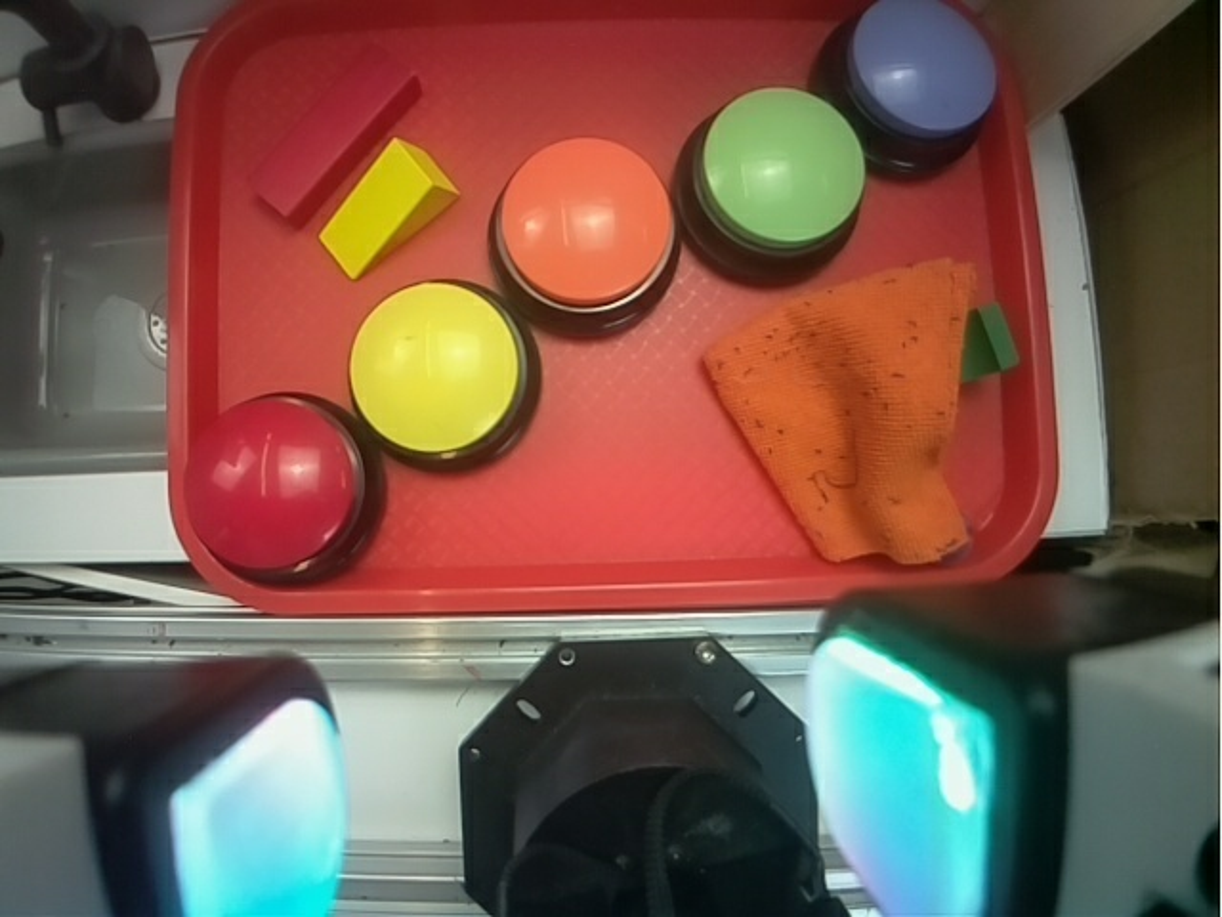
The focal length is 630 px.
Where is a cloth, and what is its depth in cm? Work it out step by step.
Location: (852, 413)
Opposite edges: (834, 560), (841, 285)
Size in the image = sqrt((841 - 834)^2 + (560 - 285)^2) = 275 px
Real size: about 12.1 cm
Distance from the camera = focal length * real size / size in the image = 630 * 12.1 / 275 = 27.7 cm
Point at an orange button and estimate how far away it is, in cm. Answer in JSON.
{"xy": [583, 222], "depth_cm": 26.1}
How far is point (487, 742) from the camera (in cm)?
27.3
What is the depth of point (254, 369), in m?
0.297
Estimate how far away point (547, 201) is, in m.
0.261
